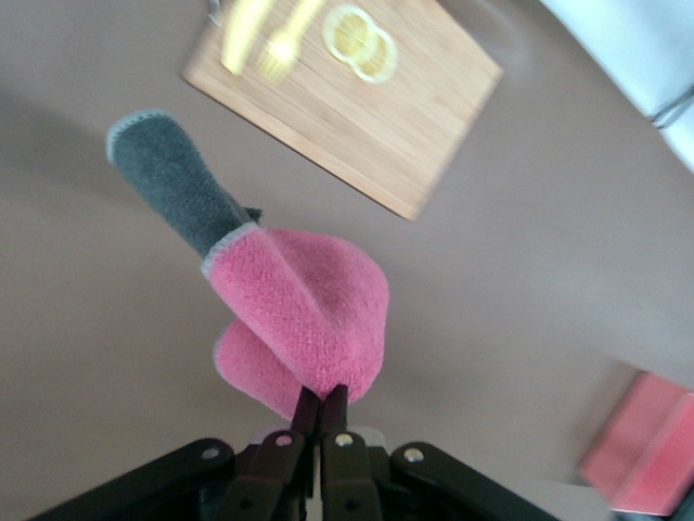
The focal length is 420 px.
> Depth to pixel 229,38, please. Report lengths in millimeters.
435 millimeters.
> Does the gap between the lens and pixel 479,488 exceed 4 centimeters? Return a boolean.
True
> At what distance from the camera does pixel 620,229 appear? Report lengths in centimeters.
78.8 centimeters.
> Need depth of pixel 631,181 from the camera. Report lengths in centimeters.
75.8 centimeters.
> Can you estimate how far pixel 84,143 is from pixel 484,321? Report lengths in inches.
24.7 inches.
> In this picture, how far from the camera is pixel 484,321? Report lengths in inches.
28.6 inches.
